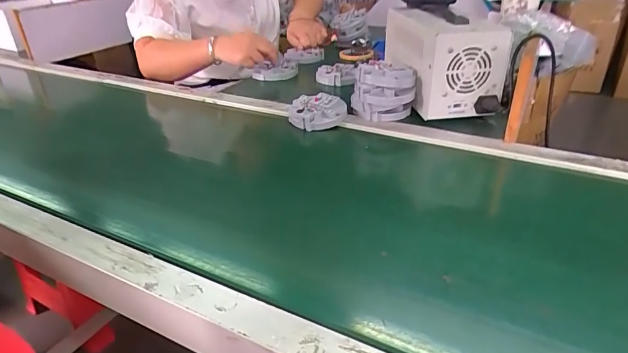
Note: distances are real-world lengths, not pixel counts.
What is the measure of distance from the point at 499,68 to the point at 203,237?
881 mm

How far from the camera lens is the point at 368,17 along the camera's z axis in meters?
1.283

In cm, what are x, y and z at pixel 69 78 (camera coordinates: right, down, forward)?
(-67.1, -26.9, 115.1)

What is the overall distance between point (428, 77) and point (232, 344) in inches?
20.12

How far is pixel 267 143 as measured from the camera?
0.905m

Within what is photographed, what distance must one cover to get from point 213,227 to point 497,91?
80.5cm

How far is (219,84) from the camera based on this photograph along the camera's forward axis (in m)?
1.221

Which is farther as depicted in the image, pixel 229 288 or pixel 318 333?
pixel 229 288

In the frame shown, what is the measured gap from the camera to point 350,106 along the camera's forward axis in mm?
770

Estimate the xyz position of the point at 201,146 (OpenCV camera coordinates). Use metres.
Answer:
(-0.287, -0.075, 1.067)

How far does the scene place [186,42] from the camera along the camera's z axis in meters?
1.094

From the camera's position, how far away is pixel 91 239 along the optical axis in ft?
1.574

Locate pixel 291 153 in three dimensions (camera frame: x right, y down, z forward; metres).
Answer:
(-0.046, -0.046, 0.847)

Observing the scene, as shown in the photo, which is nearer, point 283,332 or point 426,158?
point 283,332

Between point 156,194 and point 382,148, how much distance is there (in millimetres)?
719

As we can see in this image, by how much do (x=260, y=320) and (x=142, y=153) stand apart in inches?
34.20

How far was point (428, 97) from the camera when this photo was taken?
71.3cm

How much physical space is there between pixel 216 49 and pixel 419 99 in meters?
0.548

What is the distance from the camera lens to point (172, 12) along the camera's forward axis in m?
1.133

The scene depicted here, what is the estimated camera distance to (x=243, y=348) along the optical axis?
1.183ft

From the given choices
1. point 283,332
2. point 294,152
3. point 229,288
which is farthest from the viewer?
point 294,152

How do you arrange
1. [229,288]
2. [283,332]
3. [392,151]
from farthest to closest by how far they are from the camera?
[392,151] → [229,288] → [283,332]
